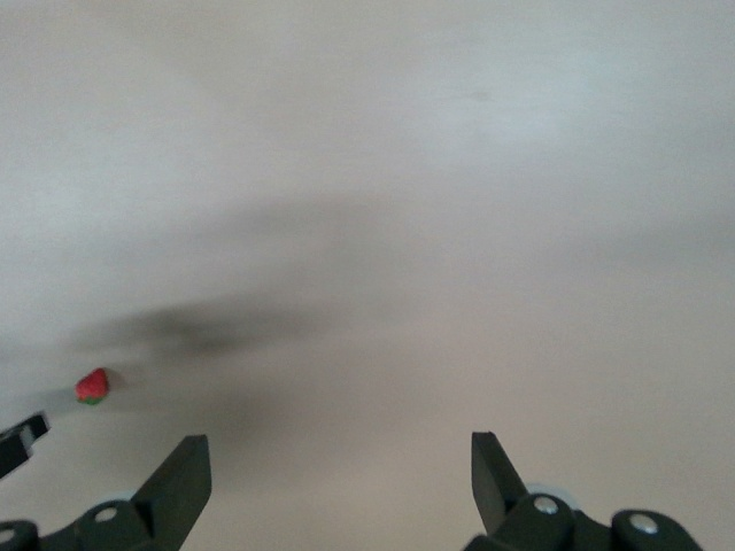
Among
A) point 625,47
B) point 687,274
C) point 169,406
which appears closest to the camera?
point 625,47

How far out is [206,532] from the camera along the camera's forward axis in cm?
57.4

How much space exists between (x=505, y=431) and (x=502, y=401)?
0.131 feet

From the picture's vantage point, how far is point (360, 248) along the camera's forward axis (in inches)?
18.87

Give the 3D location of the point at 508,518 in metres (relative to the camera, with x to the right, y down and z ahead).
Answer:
(0.032, 0.055, 0.101)

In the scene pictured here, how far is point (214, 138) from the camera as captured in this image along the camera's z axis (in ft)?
1.483

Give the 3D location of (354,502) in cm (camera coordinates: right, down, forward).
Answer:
(-2.0, 28.3, 55.6)

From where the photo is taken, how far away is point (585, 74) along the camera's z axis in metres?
0.421

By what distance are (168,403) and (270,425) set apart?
12.7 centimetres

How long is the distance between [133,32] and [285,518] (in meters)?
0.576

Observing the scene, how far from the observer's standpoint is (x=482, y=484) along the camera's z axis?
0.133 m

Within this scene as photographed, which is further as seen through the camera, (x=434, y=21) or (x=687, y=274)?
(x=687, y=274)

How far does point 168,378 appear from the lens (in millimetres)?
529

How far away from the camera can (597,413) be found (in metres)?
0.516

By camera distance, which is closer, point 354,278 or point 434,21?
point 434,21

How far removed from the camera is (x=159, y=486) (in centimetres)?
11.6

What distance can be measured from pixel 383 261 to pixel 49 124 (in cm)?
37.3

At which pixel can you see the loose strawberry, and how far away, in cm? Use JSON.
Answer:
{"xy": [93, 387], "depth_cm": 49.1}
